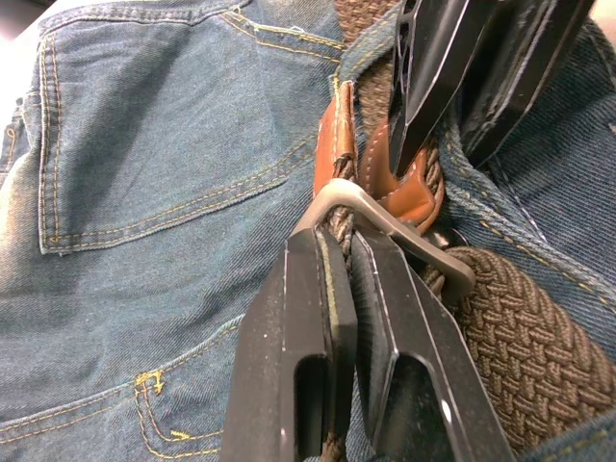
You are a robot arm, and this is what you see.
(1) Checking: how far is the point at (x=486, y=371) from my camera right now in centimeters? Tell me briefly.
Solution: The depth is 8.9 centimetres.
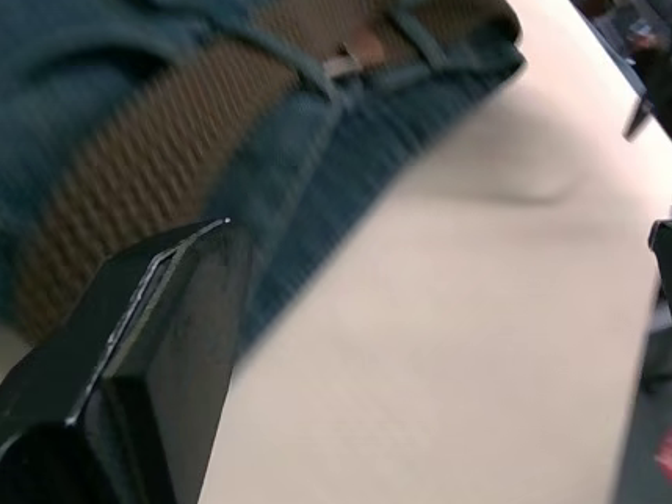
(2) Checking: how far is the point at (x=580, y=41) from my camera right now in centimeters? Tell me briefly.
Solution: The depth is 49.2 centimetres.
